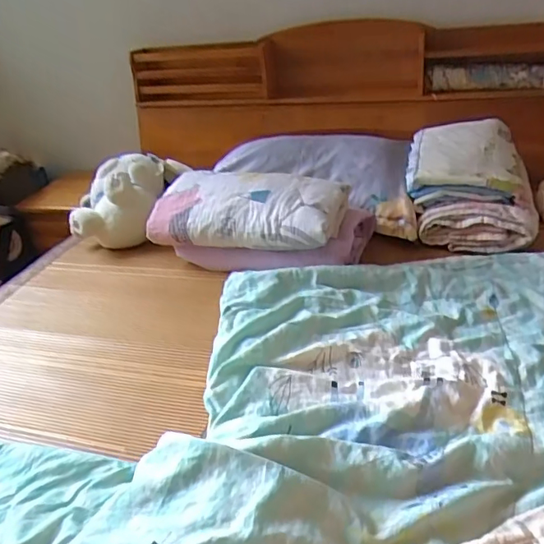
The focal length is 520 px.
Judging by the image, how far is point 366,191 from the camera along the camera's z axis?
131.9 cm

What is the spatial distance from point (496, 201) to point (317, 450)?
79.3 centimetres

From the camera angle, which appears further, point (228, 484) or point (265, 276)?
point (265, 276)

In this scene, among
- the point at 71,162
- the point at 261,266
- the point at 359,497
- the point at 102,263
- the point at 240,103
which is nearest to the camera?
the point at 359,497

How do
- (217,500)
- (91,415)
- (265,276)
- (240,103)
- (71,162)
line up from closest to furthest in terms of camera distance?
(217,500)
(91,415)
(265,276)
(240,103)
(71,162)

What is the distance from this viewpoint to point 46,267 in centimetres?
140.0

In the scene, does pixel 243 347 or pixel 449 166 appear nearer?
pixel 243 347

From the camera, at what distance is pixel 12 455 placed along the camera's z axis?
0.82 meters

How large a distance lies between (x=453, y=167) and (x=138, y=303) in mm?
823

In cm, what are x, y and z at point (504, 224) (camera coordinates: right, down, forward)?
(53.4, -10.9, 118.9)

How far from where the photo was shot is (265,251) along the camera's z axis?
47.20 inches

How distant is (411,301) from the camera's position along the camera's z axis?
1.08 meters

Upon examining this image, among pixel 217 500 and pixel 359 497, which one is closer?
pixel 217 500

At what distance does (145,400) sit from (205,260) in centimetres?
44.5

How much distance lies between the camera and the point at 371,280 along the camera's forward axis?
1108 millimetres

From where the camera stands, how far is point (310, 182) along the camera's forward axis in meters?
1.22

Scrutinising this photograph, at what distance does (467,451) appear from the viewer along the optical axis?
0.72 m

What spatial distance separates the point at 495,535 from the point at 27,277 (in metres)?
1.21

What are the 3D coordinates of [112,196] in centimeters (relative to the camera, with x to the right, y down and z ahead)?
(-41.2, -19.5, 134.0)

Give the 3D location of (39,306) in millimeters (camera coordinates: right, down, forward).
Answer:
(-552, 81, 1229)

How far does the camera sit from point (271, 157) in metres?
1.49

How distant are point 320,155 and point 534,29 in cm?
68.1

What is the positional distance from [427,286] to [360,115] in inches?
27.41
